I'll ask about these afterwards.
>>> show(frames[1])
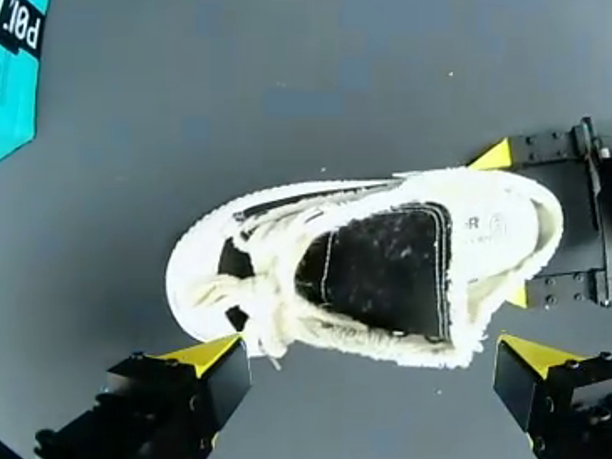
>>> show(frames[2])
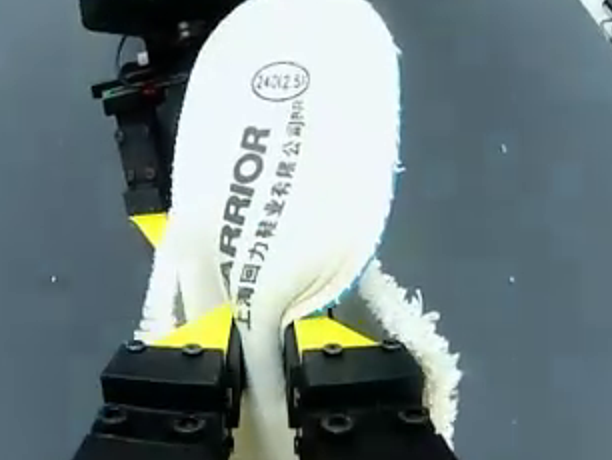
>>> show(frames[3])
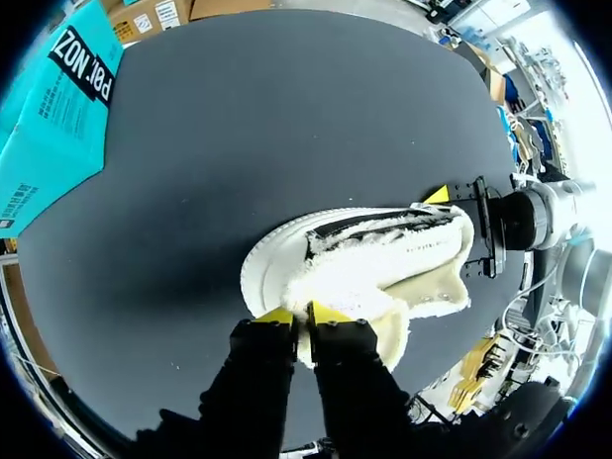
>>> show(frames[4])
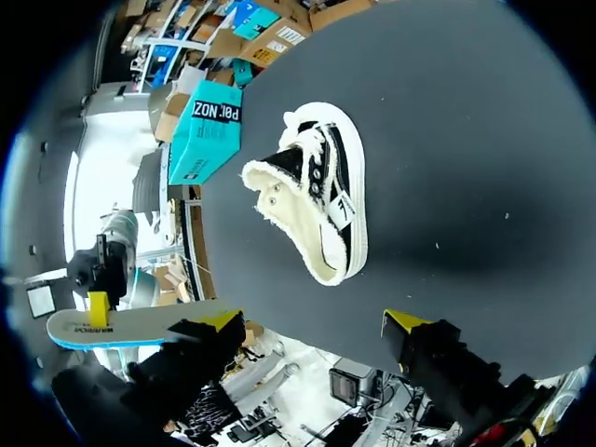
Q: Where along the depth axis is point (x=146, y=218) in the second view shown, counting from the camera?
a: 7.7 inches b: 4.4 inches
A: a
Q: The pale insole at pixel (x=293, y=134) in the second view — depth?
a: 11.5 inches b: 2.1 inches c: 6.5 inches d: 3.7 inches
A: d
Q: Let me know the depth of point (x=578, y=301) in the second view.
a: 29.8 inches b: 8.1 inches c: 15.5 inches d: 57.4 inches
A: b
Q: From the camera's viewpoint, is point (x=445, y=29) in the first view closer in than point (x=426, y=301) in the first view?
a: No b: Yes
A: a
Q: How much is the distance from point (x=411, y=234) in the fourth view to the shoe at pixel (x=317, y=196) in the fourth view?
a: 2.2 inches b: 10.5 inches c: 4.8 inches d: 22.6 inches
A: c
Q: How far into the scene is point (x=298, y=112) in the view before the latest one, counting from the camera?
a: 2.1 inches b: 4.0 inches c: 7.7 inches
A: c
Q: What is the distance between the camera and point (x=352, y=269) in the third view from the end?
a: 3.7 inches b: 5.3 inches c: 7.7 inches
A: a
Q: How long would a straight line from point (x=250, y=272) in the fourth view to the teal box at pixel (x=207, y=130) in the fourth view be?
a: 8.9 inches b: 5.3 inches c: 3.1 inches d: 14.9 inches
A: d
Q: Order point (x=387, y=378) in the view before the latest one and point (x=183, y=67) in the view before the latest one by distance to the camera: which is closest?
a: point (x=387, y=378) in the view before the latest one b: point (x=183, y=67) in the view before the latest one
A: a
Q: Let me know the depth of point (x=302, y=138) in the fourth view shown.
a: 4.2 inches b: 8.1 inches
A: b
